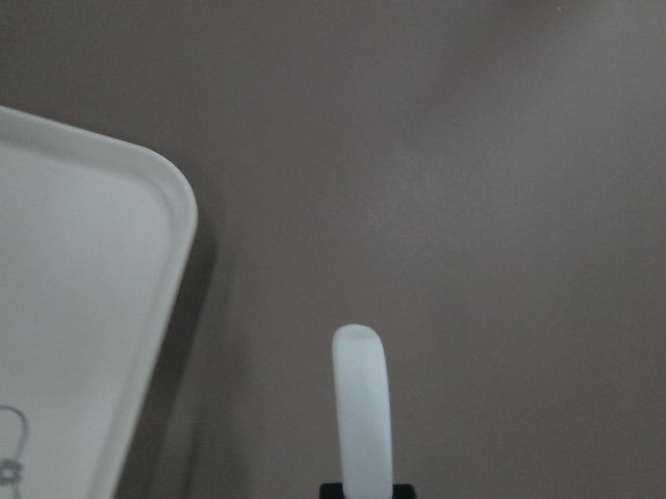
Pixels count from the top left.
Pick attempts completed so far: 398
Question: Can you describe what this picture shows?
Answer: A plain grey-brown surface with part of a white tray on the left and a long, white, round-ended object sticking up from the bottom edge.

Question: Could you check if the point at (362, 416) is closer to the camera than 290 mm?
Answer: yep

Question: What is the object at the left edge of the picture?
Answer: A white tray with rounded corners

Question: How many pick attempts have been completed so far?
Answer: 398 pick attempts have been completed so far.

